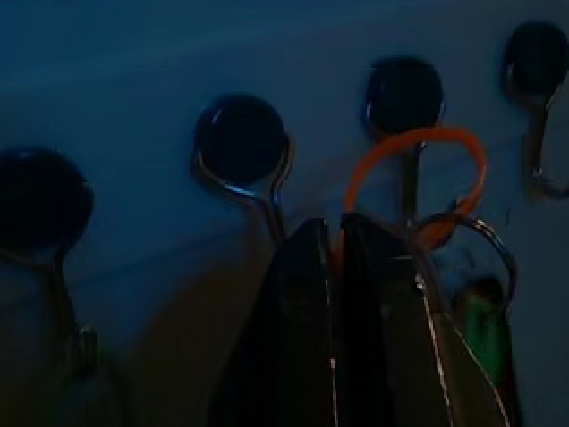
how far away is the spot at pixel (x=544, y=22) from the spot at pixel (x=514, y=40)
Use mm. 12
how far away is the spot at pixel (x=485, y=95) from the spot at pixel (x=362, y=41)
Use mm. 35
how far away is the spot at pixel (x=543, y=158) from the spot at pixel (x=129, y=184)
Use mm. 102
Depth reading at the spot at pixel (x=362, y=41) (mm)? 141
